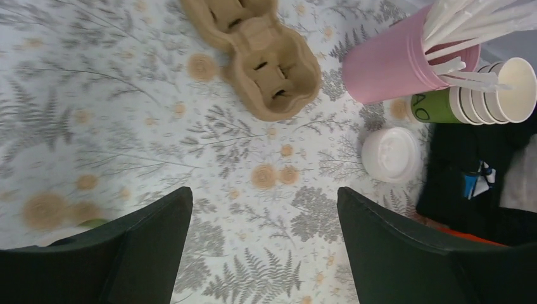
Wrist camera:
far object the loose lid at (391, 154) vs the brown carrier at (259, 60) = the loose lid
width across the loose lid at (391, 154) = 10.7 centimeters
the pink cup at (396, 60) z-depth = 35.5 centimeters
